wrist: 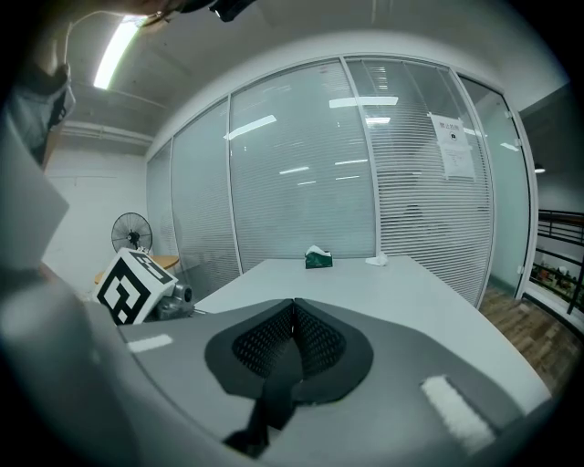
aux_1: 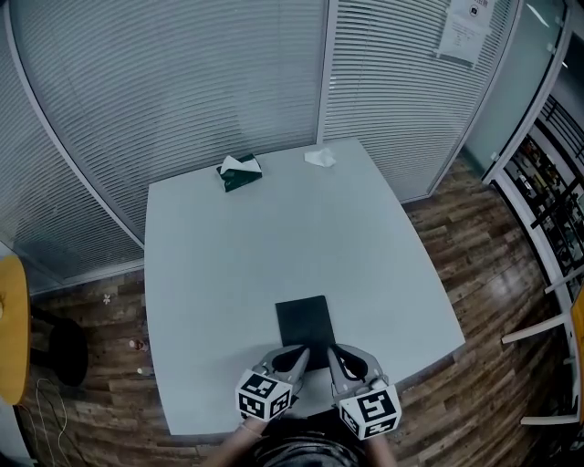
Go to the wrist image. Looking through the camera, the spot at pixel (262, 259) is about 106.8 cm away.
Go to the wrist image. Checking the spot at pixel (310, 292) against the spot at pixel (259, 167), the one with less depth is the spot at pixel (310, 292).
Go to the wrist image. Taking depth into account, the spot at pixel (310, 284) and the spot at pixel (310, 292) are 7.0 cm apart.
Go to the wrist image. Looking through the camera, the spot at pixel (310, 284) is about 58.7 cm away.
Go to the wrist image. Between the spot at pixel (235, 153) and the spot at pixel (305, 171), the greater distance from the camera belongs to the spot at pixel (235, 153).
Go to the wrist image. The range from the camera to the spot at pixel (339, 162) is 78.7 cm.
